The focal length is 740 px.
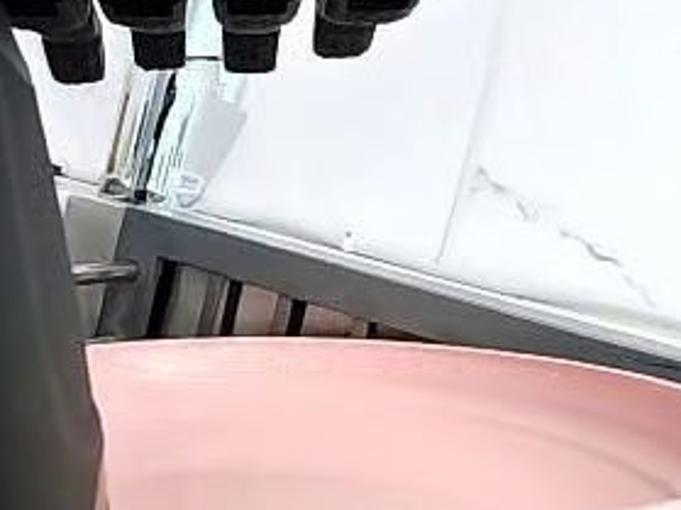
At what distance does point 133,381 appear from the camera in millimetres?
247

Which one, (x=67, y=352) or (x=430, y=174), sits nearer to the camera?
(x=67, y=352)

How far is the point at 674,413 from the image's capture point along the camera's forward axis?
0.20m

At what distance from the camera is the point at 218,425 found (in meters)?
0.23

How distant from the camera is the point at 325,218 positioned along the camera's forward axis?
0.48 metres

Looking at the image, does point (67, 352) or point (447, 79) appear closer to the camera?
point (67, 352)

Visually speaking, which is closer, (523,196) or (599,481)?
(599,481)

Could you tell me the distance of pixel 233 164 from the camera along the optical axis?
0.49m

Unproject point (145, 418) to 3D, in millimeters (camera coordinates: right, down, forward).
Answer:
(-60, 51, 227)

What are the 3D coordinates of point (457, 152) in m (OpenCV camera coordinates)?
(0.069, -0.063, 0.461)

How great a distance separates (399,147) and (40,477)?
0.42 m

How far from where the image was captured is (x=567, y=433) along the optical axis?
22.4cm

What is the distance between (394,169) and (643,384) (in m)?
0.27

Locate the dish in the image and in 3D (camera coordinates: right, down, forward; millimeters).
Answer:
[433,472], at (24, 58, 214)

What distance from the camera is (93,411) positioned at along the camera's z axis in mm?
73

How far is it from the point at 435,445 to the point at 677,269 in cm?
25.4

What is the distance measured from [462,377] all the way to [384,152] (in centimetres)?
23.6

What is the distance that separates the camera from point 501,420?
238 millimetres
